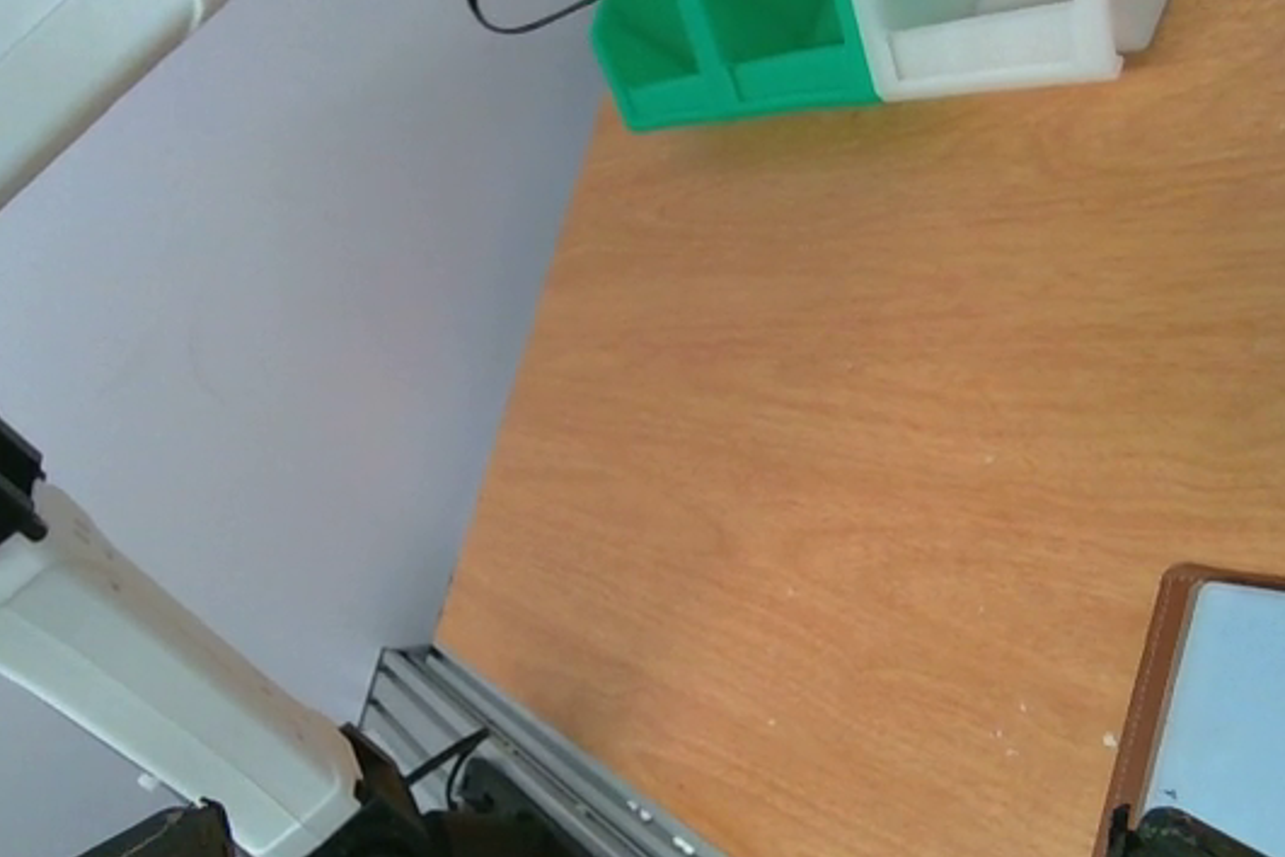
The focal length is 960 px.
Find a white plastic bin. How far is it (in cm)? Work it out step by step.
Position in the image: (1022, 18)
Edge pixels: (860, 22), (1157, 22)
Size in the image = 1157 - 860 = 297 px
Actual size ~ 12.2 cm
Depth = focal length * actual size / size in the image = 960 * 12.2 / 297 = 39.4 cm
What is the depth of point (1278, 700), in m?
0.267
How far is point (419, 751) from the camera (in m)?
0.711
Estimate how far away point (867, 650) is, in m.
0.402
